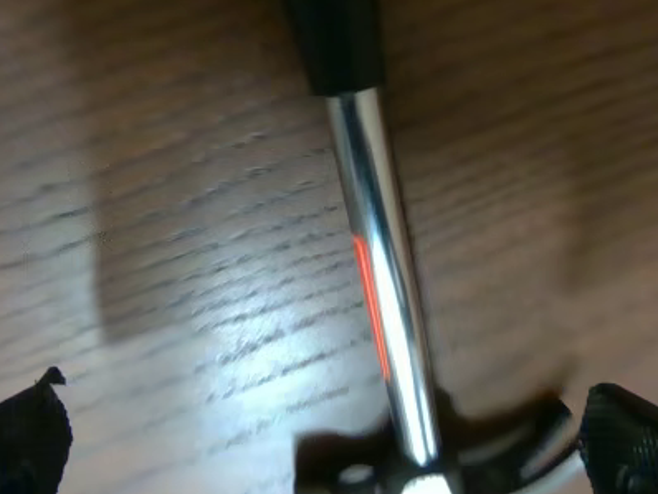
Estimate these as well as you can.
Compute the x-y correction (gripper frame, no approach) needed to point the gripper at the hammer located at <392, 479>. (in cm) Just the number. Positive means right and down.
[+1.6, +2.6]
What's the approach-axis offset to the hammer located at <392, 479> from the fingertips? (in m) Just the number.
0.012
